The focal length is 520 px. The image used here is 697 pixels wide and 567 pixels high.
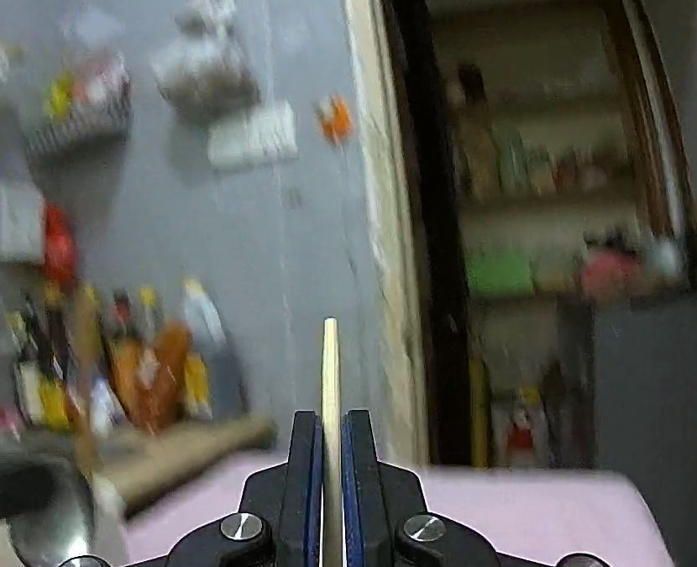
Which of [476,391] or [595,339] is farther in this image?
[476,391]

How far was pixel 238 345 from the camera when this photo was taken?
0.916 metres

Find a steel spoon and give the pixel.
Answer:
(60, 521)

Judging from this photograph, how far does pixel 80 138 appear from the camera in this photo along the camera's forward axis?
0.946 metres

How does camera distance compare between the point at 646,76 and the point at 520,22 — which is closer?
the point at 646,76

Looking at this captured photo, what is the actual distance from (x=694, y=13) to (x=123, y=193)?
5.256 feet

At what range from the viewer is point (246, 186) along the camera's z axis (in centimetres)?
90.5

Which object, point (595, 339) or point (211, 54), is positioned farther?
point (595, 339)

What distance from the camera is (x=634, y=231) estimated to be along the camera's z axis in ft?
6.002

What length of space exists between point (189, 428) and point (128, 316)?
280mm

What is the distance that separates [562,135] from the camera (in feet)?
6.380

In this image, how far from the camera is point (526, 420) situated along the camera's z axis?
1.682 m

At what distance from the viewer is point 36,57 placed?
3.266 ft

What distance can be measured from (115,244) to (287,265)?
1.358 ft

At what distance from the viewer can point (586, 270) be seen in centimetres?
168.9

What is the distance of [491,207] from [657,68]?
90.2 centimetres

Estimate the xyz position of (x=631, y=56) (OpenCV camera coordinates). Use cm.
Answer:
(113.6, -90.3, 169.8)

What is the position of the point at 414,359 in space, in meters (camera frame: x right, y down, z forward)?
(0.110, 0.125, 0.849)
